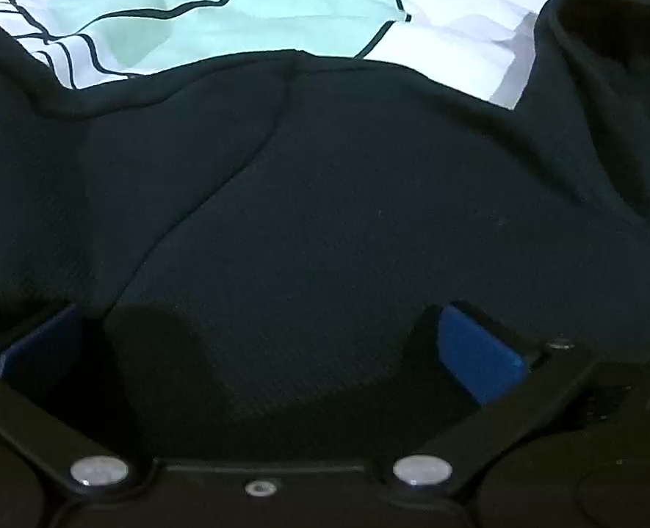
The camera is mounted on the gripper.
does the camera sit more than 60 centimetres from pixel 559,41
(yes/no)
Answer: no
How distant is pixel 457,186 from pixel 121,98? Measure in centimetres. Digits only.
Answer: 11.7
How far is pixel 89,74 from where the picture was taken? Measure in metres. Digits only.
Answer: 0.190
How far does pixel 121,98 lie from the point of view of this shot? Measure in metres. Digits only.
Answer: 0.172
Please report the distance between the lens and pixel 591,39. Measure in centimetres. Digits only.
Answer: 26.7
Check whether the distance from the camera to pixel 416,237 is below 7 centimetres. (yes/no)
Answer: no
